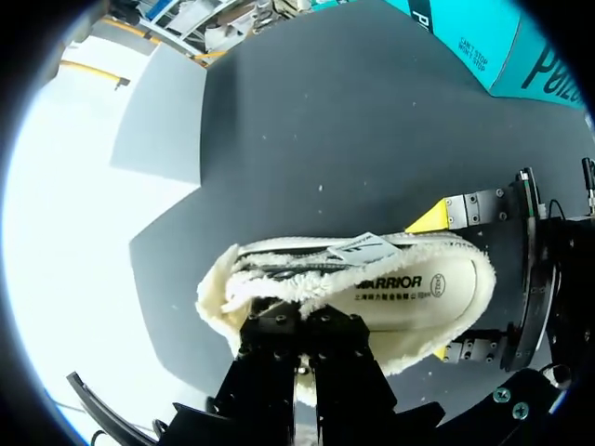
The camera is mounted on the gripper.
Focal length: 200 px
[request] Check whether the distance from the camera to the insole at [418, 293] exceeds 6 cm. Return a boolean.
[reply] true
[request] Checking: how far is the tongue at [358, 250] from the insole at [418, 293]? Tell me briefly.
[reply] About 5.4 cm.
[request] Does point [319, 107] lie beyond 10 cm of the camera? Return a boolean.
[reply] true
[request] Can you estimate how far point [381, 182] is from point [319, 107]? Tell me briefly.
[reply] Somewhere around 10.6 cm.
[request] Tell me how far into the scene point [331, 185] sits, measured from the camera. Tell me briefly.
[reply] Maybe 17.5 cm.
[request] Guess how far point [204, 210] is from the lens. Tell me briefly.
[reply] Estimated at 24.1 cm.
[request] Tell me if point [381, 182] is farther away than the tongue at [358, 250]. Return a boolean.
[reply] true
